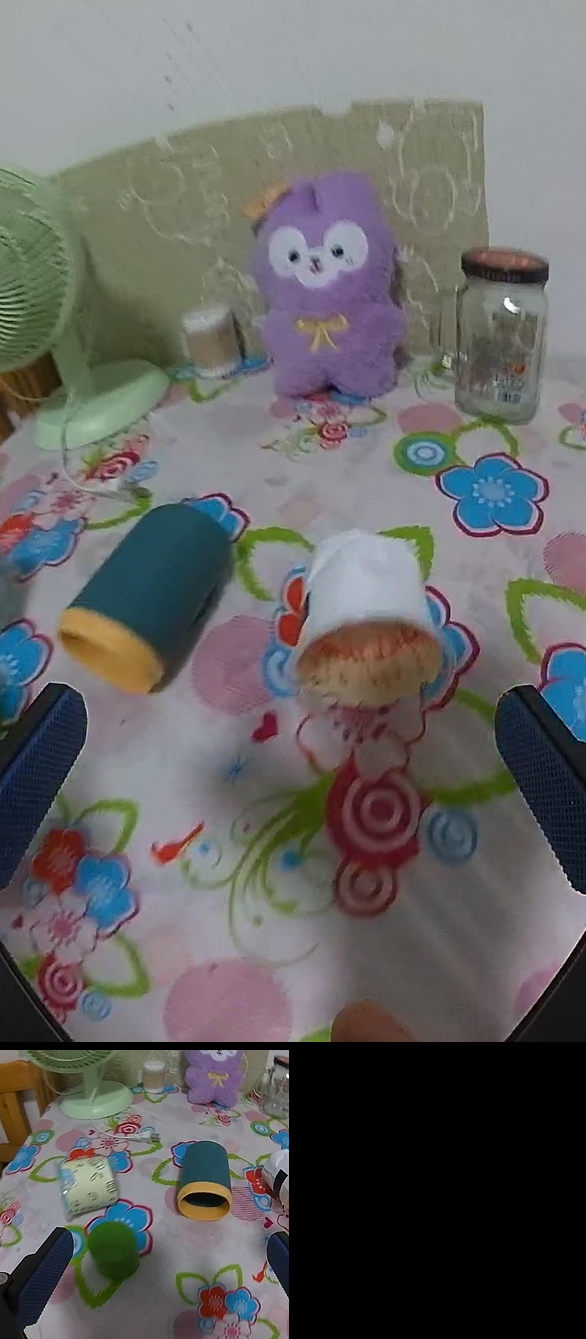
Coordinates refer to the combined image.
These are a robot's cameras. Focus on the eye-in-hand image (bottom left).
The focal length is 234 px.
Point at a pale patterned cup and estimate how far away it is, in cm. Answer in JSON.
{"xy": [87, 1188], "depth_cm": 25.8}
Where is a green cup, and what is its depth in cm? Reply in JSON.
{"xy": [113, 1253], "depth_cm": 21.0}
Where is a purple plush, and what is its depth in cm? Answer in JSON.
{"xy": [213, 1058], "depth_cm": 47.5}
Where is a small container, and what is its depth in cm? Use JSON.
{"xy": [153, 1076], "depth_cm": 54.4}
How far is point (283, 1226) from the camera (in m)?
0.291
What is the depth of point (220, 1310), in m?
0.207
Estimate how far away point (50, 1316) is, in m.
0.186
